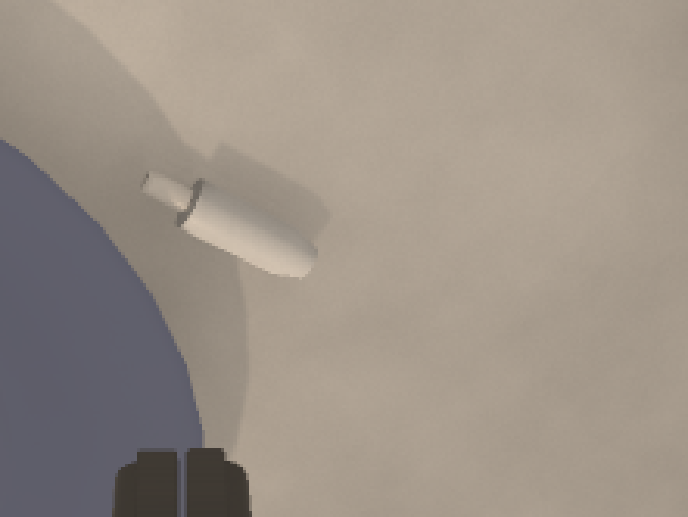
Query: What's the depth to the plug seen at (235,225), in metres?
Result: ~0.219m
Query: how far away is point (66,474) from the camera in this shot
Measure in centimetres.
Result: ~24.5cm
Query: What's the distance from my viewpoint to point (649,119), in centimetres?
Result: ~23.8cm
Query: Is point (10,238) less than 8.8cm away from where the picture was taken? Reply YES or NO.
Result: NO
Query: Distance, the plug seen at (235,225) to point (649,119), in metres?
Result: ~0.095m
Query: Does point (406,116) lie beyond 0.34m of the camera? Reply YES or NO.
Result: NO
